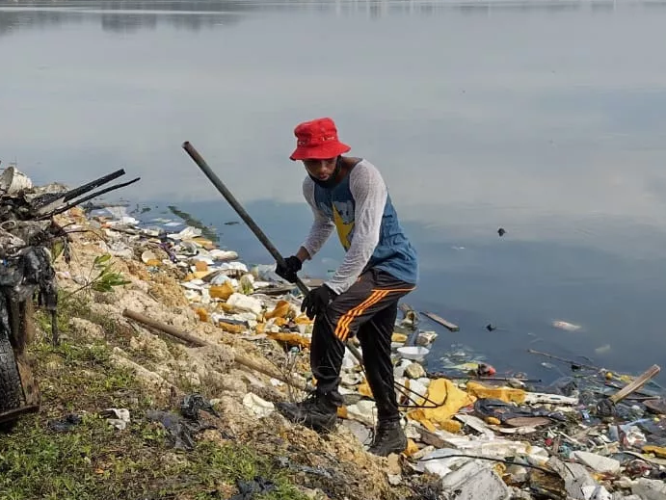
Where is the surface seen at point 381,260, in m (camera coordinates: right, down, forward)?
(0.25, 0.06, 5.33)

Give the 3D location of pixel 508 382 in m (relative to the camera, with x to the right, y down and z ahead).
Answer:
(1.37, 1.05, 8.08)

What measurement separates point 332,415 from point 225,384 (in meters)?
0.65

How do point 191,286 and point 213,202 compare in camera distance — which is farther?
point 213,202

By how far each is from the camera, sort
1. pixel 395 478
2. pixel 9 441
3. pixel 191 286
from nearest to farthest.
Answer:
pixel 9 441 → pixel 395 478 → pixel 191 286

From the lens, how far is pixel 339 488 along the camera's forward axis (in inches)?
175

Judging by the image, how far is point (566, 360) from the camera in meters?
8.64

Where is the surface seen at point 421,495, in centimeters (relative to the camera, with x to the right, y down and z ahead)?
(45, 125, 523)

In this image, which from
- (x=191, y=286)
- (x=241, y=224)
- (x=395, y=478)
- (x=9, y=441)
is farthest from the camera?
(x=241, y=224)

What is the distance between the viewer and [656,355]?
881 centimetres

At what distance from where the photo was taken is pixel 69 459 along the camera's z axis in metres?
4.04

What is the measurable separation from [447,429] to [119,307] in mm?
2315

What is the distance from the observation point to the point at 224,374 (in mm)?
6233

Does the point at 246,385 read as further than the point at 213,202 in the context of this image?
No

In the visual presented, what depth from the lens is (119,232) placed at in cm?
1212

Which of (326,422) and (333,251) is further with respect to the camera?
(333,251)

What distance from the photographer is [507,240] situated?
40.3 feet

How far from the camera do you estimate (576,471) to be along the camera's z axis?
595cm

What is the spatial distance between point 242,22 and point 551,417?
6366 cm

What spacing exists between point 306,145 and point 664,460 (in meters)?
3.39

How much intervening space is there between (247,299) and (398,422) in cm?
367

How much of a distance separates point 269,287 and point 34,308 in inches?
228

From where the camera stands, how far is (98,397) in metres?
4.66
